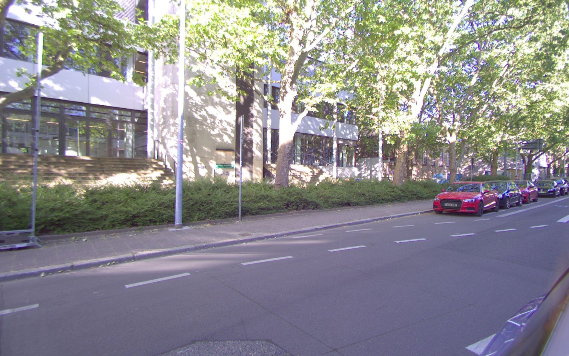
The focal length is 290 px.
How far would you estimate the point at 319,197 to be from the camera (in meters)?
12.7

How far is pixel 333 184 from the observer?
14676 millimetres

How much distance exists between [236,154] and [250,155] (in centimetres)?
107

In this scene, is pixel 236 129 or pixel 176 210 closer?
pixel 176 210

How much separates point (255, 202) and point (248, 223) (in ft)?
4.76

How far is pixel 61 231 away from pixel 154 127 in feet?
39.1

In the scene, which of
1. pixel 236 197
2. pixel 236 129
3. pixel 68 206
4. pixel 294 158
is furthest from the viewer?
pixel 294 158

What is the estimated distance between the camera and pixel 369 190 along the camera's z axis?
1501 centimetres

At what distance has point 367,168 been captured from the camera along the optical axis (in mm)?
44237

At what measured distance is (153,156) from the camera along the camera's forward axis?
53.6 feet

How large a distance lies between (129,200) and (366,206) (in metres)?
10.1

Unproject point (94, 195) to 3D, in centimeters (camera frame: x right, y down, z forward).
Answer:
(-494, 55, 782)

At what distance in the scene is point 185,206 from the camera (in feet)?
29.0

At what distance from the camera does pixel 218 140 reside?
701 inches

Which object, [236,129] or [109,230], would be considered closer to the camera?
[109,230]

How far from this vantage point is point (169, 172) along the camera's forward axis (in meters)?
15.3

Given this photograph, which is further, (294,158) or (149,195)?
(294,158)

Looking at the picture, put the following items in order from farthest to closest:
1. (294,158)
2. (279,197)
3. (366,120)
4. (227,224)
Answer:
(366,120)
(294,158)
(279,197)
(227,224)

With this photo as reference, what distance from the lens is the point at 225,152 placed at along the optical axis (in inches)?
713

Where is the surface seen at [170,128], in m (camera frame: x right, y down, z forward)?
(-6.20, -2.50, 16.51)

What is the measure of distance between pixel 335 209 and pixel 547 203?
47.7 feet

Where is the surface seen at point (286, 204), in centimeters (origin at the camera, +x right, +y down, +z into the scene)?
(24, 108, 1126)

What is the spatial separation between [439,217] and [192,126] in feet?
42.9
